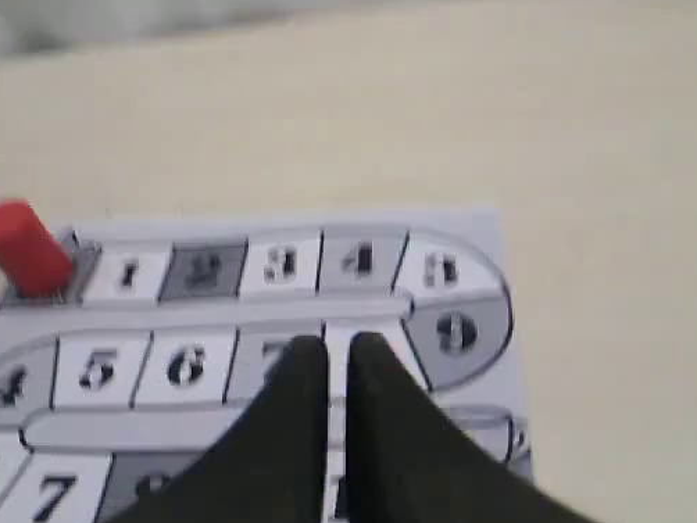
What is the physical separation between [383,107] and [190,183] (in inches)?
5.63

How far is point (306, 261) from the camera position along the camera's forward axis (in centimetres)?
38.3

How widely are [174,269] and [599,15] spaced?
0.36 meters

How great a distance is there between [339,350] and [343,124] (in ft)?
0.61

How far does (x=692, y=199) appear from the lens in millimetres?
379

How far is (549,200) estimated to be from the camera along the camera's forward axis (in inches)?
15.41

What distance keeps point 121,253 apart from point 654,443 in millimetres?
297

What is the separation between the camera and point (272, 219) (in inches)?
16.13

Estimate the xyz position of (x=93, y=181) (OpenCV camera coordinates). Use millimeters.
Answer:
(-175, -55, 461)

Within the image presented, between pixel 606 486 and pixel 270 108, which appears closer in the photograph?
pixel 606 486

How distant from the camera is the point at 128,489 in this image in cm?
30.8

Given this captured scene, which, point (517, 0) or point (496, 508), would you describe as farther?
point (517, 0)

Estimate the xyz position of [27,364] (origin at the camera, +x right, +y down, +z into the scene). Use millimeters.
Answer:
(-171, 55, 362)

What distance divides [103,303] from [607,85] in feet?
1.13

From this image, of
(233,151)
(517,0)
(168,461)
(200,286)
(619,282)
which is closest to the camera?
(168,461)

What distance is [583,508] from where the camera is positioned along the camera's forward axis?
0.915ft

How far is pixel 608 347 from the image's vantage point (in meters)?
0.32

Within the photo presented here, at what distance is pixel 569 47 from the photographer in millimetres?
490

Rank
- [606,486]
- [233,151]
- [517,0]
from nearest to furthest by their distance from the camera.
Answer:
1. [606,486]
2. [233,151]
3. [517,0]

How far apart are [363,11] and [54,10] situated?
0.891ft

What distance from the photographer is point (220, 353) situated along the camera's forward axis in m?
0.35

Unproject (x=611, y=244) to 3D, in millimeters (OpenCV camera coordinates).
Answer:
(136, -9, 364)
